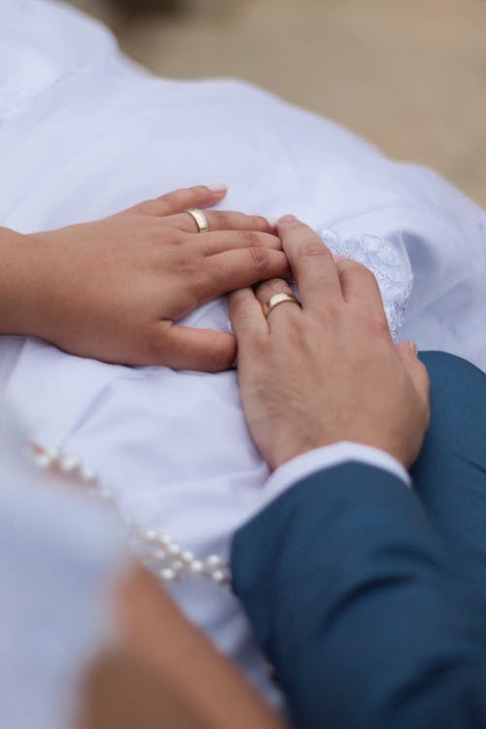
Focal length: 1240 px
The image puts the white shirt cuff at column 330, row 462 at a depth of 783 millimeters.
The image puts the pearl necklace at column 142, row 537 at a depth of 780 millimeters.
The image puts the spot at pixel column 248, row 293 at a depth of 921 millimeters.
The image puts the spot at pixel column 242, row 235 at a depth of 938 millimeters.
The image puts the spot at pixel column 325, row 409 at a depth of 820 millimeters.
